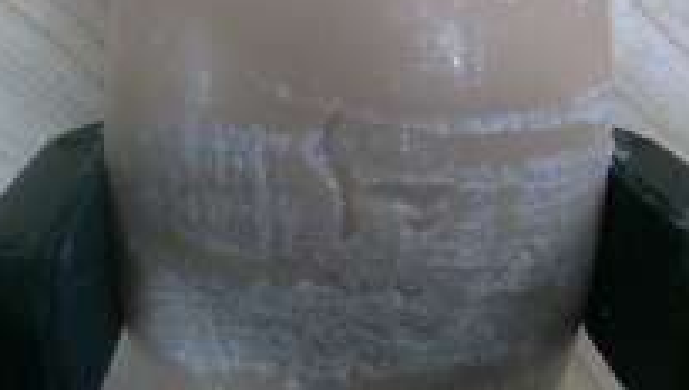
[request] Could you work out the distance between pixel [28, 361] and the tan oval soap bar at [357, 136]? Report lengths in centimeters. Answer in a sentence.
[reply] In the real scene, pixel [28, 361] and the tan oval soap bar at [357, 136] are separated by 3.6 centimeters, point to point.
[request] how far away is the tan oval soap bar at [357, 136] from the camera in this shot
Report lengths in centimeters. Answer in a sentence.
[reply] The depth of the tan oval soap bar at [357, 136] is 6.5 centimeters.
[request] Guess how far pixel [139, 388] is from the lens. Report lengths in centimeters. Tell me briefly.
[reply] Pixel [139, 388] is at a depth of 11.3 centimeters.
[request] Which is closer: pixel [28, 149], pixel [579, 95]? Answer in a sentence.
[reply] In this photo, of pixel [28, 149] and pixel [579, 95], the one closer to the camera is pixel [579, 95].
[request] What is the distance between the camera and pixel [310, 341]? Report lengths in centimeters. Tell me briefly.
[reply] In camera coordinates, pixel [310, 341] has a depth of 7.3 centimeters.
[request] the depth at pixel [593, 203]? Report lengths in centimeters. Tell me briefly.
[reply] The distance from the camera to pixel [593, 203] is 8.0 centimeters.
